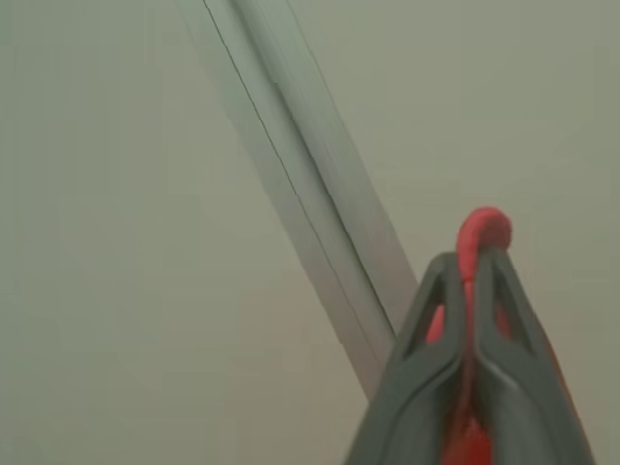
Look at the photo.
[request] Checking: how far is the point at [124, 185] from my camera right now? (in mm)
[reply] The camera is 473 millimeters from the point at [124, 185].
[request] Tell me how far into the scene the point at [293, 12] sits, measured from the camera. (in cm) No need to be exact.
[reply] Approximately 40 centimeters.
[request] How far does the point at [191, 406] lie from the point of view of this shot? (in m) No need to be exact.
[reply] I'd estimate 0.48 meters.
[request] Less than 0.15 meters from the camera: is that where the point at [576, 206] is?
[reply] No.
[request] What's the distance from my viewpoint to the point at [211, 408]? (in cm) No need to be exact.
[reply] About 48 centimeters from the camera.
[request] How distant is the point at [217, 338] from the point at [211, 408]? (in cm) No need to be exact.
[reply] 6 centimeters or so.
